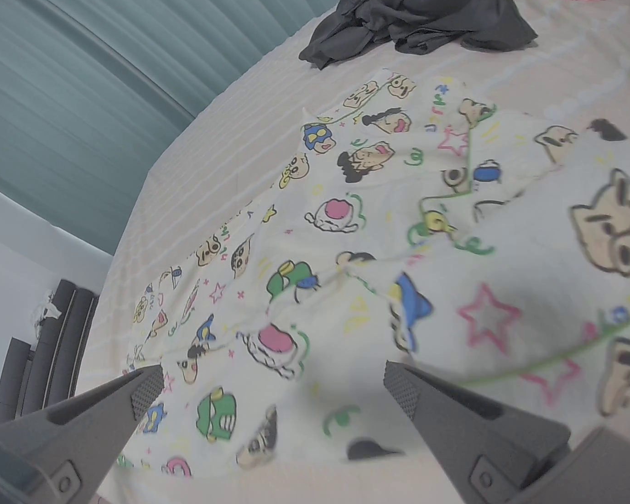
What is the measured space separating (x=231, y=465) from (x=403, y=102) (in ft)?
1.21

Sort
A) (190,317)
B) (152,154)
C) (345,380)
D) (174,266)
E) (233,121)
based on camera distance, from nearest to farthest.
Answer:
(345,380) < (190,317) < (174,266) < (233,121) < (152,154)

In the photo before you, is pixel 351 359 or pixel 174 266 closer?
pixel 351 359

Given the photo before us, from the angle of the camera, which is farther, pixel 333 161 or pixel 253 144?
pixel 253 144

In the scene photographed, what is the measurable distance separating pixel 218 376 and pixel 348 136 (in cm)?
27.2

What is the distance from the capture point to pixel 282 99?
0.45 metres

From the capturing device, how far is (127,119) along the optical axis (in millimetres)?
1083

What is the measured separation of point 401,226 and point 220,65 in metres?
1.51

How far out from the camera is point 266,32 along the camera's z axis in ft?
3.29

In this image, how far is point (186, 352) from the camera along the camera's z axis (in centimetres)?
22.7

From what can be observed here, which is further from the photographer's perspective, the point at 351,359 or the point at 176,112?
the point at 176,112

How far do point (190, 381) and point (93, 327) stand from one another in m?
0.65

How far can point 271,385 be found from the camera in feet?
0.51

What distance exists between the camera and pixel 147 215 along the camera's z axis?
629 mm

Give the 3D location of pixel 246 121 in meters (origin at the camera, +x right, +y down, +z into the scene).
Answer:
(-0.155, -0.315, 0.506)

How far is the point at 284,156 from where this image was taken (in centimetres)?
31.9

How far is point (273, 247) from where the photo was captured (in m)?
0.23

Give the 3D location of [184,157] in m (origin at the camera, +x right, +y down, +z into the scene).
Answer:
(-0.437, -0.330, 0.698)

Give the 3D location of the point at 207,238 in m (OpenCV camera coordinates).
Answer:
(-0.157, -0.019, 0.325)

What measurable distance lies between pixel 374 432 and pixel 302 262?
13.9 cm

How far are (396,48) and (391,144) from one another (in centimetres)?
25.3

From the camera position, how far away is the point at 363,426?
0.376 feet

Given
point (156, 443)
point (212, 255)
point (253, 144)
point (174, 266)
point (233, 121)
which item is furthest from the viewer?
point (233, 121)
